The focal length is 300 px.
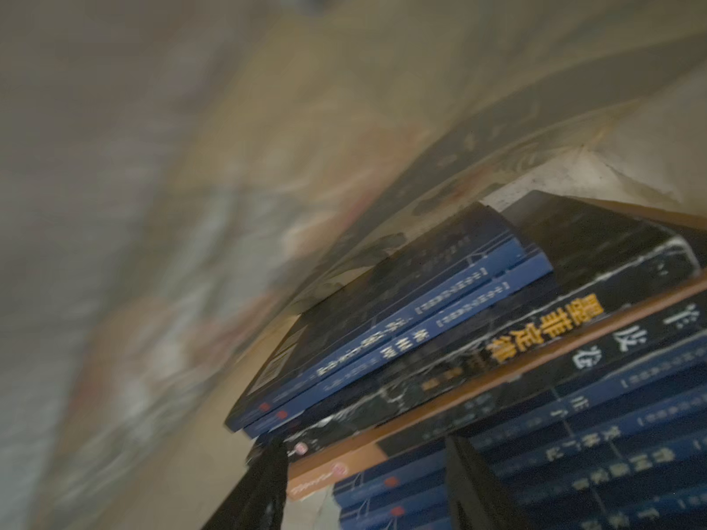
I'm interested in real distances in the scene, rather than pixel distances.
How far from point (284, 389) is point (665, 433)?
0.164 meters

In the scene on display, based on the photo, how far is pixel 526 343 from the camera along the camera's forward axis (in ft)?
0.338

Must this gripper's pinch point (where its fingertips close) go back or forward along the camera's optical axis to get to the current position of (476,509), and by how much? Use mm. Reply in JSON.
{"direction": "back", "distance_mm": 26}

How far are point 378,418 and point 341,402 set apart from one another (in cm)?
1.9

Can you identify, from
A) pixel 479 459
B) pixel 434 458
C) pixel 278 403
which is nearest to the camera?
pixel 479 459

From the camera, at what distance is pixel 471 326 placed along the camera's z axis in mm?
115

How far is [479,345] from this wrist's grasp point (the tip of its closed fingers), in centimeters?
5.1

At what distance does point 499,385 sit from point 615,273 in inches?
2.03

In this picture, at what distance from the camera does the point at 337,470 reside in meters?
0.137

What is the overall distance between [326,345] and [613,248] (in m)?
0.128

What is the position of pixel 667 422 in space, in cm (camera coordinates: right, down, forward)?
(11.9, 5.5, 10.4)

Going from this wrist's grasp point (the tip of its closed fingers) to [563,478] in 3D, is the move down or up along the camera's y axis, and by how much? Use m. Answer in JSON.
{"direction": "down", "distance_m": 0.028}

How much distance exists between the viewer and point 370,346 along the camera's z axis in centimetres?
13.5

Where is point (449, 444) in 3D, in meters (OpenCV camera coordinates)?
(0.029, 0.051, 0.088)

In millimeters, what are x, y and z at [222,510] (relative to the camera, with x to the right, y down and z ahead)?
(-28, 50, 64)

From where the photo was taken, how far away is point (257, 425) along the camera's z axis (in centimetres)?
16.8

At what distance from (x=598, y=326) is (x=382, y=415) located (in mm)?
89

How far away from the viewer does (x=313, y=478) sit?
5.60 inches

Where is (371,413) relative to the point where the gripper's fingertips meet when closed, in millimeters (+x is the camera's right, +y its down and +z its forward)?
(3, 8, 38)

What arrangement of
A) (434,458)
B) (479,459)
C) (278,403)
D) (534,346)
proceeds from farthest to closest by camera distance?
(278,403)
(434,458)
(534,346)
(479,459)

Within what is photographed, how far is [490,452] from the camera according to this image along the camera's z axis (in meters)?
0.133

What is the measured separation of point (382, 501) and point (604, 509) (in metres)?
0.096

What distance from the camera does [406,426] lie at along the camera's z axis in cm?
12.3

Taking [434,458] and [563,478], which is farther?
[434,458]

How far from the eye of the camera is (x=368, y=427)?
0.133 m

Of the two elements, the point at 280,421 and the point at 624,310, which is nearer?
the point at 624,310
